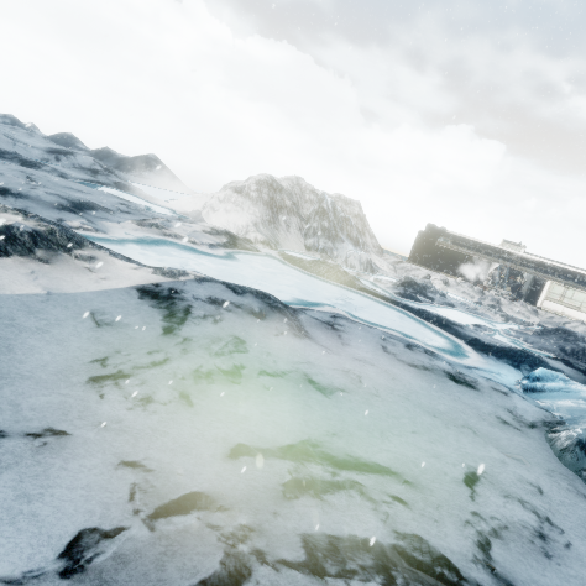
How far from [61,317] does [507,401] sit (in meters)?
11.8

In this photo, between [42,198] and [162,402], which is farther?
[42,198]

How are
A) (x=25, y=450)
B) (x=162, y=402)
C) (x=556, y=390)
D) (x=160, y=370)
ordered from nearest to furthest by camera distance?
(x=25, y=450)
(x=162, y=402)
(x=160, y=370)
(x=556, y=390)

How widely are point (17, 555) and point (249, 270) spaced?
17.8 metres

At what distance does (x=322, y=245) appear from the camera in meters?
33.5

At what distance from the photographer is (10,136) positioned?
4004 centimetres

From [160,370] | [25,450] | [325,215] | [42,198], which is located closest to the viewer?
[25,450]

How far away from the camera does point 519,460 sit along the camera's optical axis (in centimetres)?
824

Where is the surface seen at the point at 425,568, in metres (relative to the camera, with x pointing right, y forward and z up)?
(1.47, 4.21, -3.03)

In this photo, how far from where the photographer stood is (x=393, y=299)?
74.9 ft

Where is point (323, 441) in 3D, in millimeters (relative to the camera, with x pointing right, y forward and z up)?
(543, 6811, -2602)

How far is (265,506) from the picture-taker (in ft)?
15.5

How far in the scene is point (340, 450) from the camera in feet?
21.7

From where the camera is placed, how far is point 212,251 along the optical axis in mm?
21711

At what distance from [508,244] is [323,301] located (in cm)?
3426

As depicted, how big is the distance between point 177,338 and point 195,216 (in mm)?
24712

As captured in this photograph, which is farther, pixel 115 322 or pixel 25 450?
pixel 115 322

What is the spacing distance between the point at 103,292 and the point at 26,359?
12.1 ft

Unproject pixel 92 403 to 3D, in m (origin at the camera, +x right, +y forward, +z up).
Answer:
(-2.98, 6.02, -1.66)

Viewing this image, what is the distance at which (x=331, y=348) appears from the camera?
11.8m

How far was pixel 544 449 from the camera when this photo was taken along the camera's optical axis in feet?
30.3

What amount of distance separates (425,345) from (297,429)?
34.8ft
